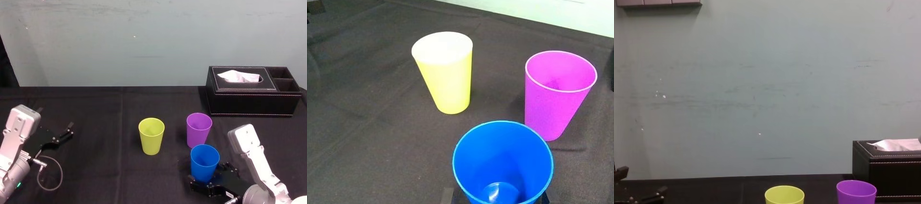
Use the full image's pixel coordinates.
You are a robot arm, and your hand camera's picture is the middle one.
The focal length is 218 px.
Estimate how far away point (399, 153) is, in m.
0.240
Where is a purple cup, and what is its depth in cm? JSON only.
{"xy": [557, 99], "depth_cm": 18.3}
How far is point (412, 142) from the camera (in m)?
0.249
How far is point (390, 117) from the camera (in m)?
0.276
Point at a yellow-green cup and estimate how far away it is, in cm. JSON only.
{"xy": [446, 71], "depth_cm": 21.6}
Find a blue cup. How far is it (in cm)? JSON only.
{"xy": [502, 171], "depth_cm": 18.5}
